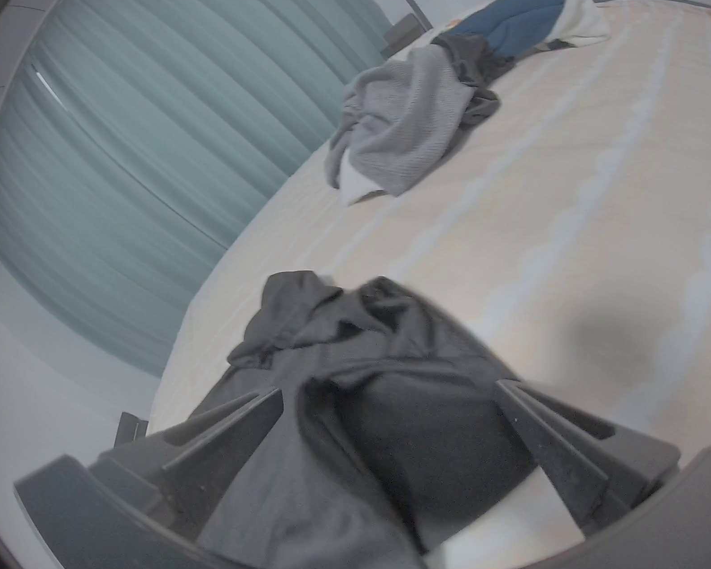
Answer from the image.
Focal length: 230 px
Input: Say the depth of point (235,411). Report lengths in cm. Format: JSON
Output: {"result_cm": 7.1}
Input: Say the depth of point (406,404). Report lengths in cm. Format: JSON
Output: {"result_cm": 10.4}
Input: Say the depth of point (193,286). Report lengths in cm. Format: JSON
Output: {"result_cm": 148.0}
